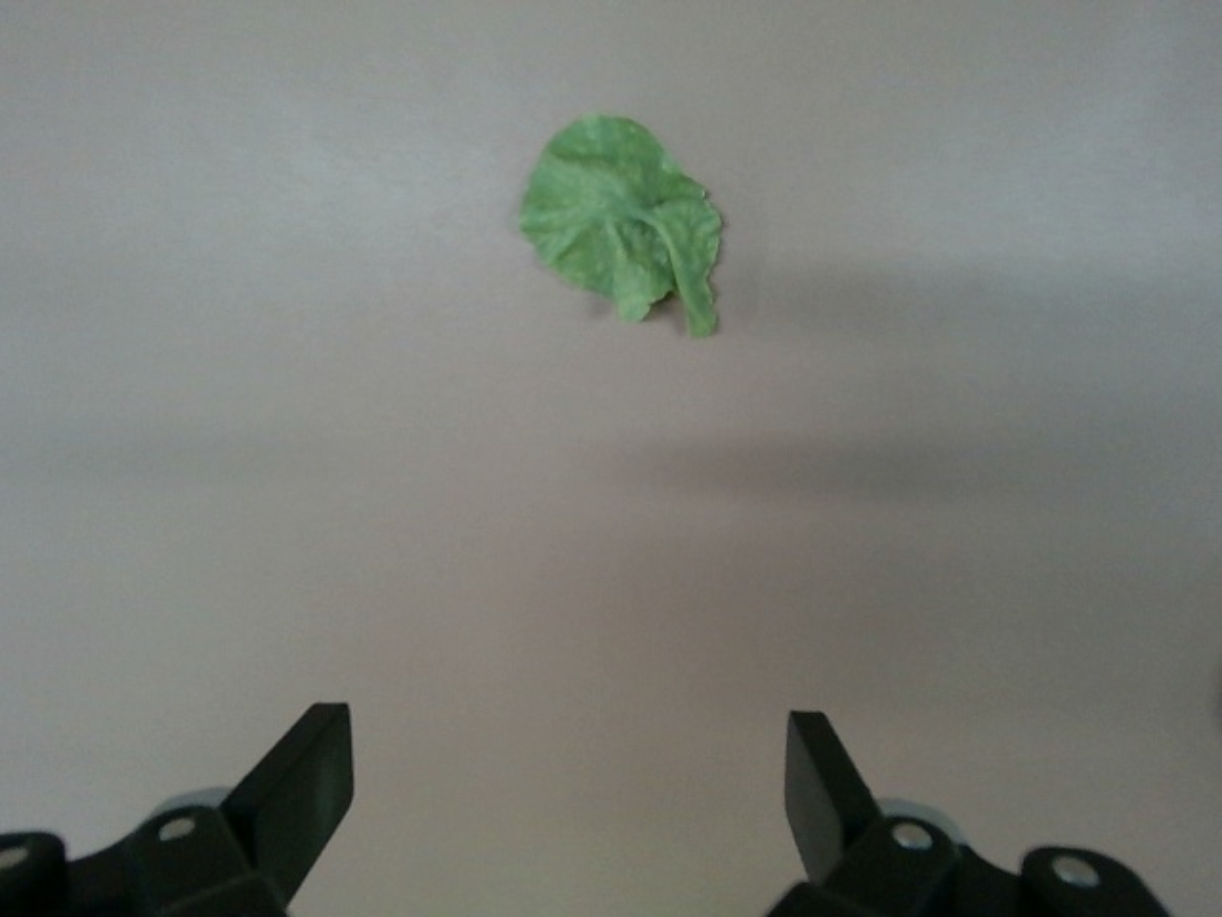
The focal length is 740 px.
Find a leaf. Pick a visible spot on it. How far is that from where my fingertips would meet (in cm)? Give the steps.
Where the fingertips would meet: at (570, 746), depth ≈ 16.4 cm
Leaf: at (625, 228), depth ≈ 41.6 cm
Ahead = object depth - fingertip depth = 41.6 - 16.4 = 25.2 cm
Right of the fingertips ≈ 1.5 cm
Down from the fingertips ≈ -19.6 cm
Distance = sqrt(ahead^2 + right^2 + down^2) = sqrt(25.2^2 + 1.5^2 + (-19.6)^2) = 32.0 cm
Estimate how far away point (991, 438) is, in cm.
45.8
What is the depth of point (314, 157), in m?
0.42
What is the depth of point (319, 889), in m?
0.57
